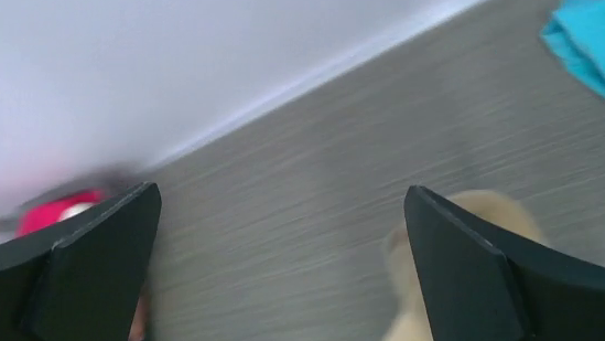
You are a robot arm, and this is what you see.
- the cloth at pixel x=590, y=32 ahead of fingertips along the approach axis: 0.223 metres
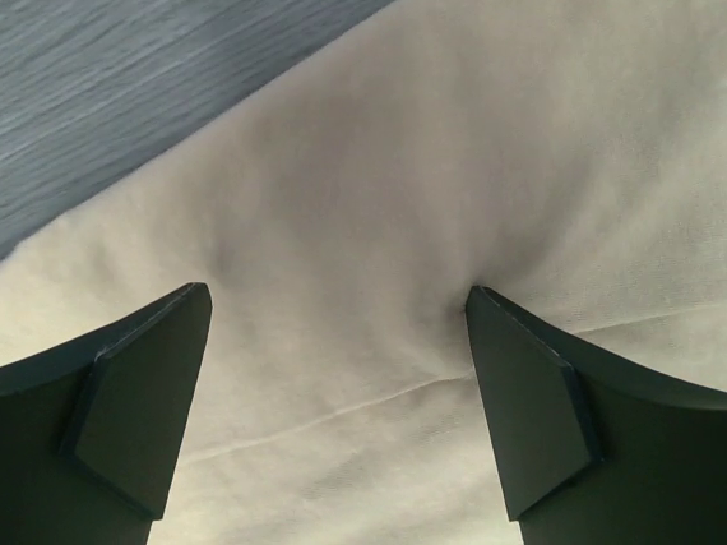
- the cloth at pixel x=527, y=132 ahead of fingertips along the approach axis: 0.025 metres
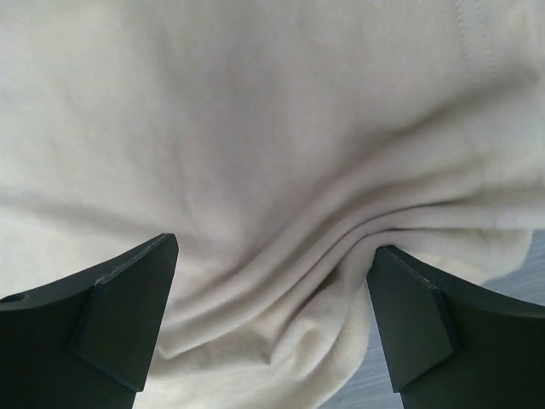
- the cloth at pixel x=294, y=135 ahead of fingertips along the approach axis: 0.037 metres
